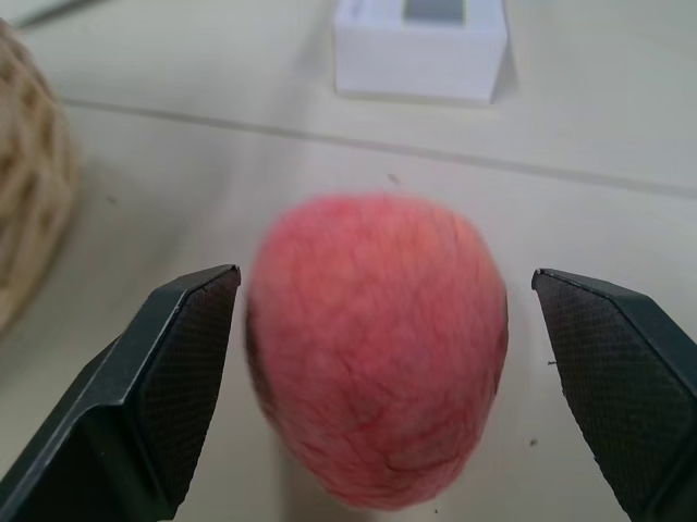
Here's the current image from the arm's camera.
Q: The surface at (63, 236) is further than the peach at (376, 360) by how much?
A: 7.9 centimeters
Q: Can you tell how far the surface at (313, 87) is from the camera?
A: 20.9 centimeters
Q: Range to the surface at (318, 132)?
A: 18.8 centimeters
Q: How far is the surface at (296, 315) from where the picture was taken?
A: 7.7 centimeters
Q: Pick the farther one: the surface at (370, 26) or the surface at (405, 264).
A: the surface at (370, 26)
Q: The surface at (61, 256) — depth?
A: 14.5 centimeters
